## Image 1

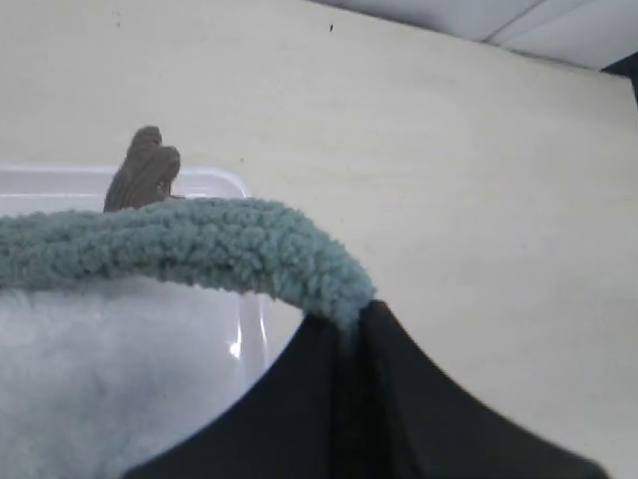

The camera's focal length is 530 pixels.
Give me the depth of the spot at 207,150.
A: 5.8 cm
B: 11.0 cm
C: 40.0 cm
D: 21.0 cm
C
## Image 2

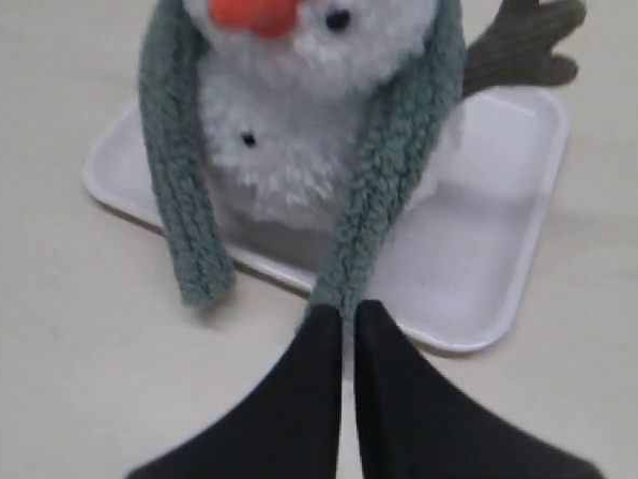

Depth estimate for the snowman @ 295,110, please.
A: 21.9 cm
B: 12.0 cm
A
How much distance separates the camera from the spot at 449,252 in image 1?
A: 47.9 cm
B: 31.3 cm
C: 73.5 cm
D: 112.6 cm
A
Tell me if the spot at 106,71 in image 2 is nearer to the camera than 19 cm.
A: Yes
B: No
B
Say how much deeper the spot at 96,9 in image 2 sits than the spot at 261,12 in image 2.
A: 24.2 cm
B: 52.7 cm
A
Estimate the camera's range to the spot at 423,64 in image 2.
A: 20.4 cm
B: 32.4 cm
A
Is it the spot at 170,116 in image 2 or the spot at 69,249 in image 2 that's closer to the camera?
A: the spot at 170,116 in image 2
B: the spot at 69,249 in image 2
A
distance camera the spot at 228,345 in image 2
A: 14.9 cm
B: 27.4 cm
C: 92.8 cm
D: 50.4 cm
B
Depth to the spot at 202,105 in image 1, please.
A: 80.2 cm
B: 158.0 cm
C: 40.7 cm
C
